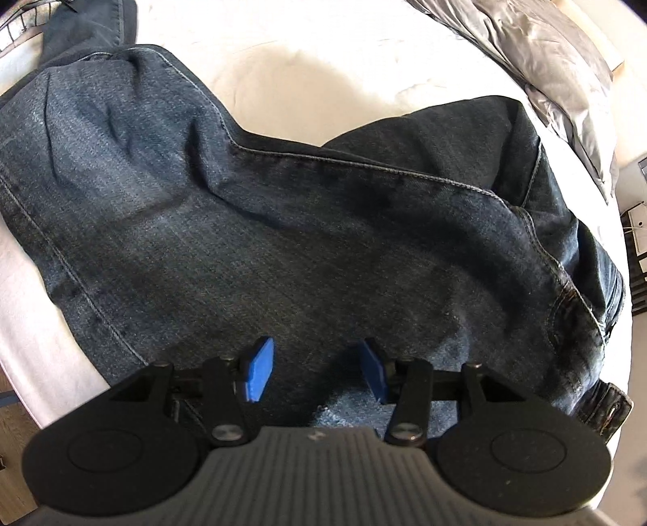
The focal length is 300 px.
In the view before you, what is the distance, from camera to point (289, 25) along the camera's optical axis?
326 millimetres

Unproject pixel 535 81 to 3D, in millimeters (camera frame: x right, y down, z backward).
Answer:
(666, -588, -610)

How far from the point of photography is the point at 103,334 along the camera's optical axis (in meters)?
0.149

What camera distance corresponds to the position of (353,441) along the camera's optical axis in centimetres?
5.5

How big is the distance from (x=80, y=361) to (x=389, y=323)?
194mm

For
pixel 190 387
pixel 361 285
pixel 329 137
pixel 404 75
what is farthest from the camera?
pixel 404 75

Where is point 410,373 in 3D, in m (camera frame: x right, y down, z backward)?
(0.027, 0.030, -0.084)

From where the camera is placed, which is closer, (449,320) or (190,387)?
(190,387)

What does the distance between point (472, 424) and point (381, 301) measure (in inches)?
4.68

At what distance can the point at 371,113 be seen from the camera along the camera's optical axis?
30.2 centimetres

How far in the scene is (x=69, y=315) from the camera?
0.145 meters

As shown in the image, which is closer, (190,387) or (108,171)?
(190,387)

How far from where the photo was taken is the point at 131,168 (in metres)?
0.181

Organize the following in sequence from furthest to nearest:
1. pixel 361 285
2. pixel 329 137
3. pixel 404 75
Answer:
pixel 404 75 → pixel 329 137 → pixel 361 285

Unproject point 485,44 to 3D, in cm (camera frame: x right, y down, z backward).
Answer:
(51.4, -70.3, -62.5)

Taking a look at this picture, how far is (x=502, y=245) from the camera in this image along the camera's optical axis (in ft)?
0.537

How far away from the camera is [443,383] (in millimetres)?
84

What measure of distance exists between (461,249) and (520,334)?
0.070m

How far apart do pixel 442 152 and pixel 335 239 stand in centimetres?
10.4

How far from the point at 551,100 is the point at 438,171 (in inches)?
34.69

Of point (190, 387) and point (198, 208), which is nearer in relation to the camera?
point (190, 387)

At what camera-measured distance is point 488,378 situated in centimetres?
7.8

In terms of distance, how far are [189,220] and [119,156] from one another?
8.3cm
